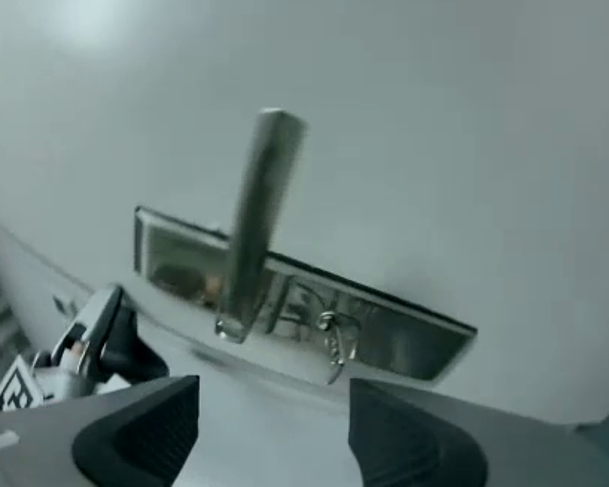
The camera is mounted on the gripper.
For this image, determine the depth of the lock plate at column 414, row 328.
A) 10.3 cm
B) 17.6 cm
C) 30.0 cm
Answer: B
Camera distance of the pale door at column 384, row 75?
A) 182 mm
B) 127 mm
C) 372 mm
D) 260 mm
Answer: B
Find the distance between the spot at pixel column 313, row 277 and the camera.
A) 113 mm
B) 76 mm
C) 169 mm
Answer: C
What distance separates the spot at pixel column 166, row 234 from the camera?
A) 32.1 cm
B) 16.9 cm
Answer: B
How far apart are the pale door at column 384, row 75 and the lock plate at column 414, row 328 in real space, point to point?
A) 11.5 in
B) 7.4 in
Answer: B
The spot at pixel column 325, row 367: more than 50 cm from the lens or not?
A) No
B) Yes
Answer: A
